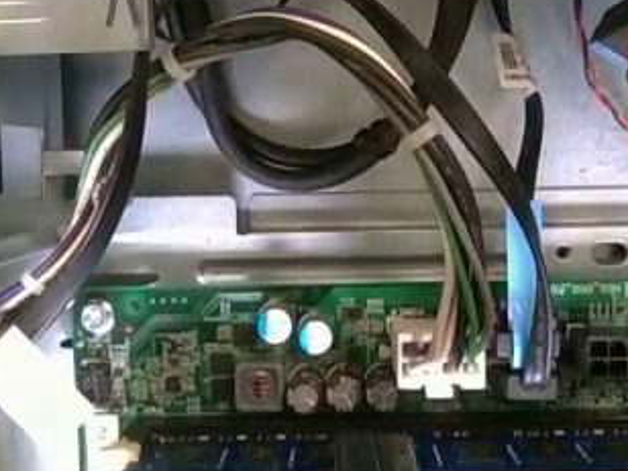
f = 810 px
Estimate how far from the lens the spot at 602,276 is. about 7.8 in
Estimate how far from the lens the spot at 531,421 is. about 7.4 in
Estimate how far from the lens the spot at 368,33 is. about 7.7 in
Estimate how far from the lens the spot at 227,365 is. about 7.7 in
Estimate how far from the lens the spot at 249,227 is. about 8.0 in
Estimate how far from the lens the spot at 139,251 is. about 7.9 in
